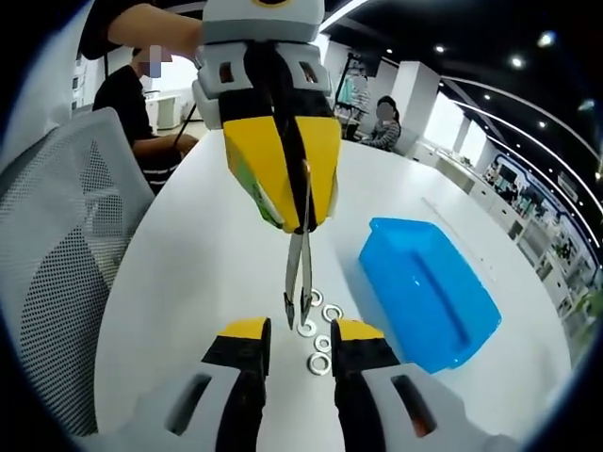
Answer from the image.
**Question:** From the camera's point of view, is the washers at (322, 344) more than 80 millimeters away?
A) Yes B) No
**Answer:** A) Yes

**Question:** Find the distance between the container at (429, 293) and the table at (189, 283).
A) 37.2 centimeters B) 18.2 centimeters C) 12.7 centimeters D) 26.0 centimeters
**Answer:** D) 26.0 centimeters

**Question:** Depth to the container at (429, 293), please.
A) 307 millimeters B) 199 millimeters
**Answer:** B) 199 millimeters

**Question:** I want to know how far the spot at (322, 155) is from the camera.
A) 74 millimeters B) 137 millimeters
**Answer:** A) 74 millimeters

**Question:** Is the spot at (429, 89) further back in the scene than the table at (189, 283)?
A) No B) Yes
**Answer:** B) Yes

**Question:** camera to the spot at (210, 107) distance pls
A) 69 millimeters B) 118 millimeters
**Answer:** A) 69 millimeters

